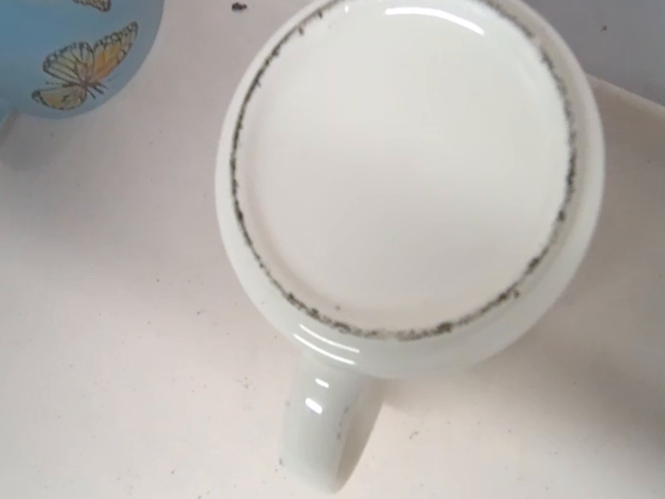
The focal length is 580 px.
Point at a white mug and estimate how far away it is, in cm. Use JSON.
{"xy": [410, 142], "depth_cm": 11.5}
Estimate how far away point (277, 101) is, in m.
0.123
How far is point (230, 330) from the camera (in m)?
0.204
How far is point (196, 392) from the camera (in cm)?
20.3
